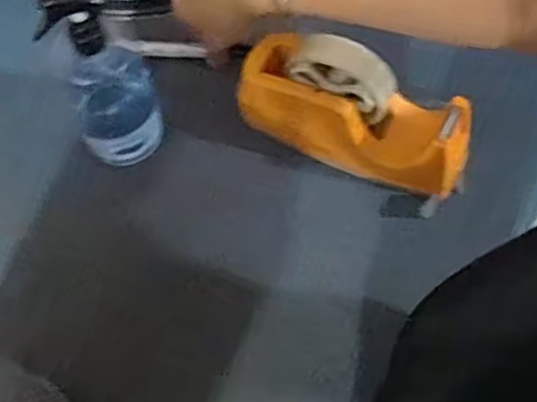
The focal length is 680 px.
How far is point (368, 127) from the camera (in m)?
0.535
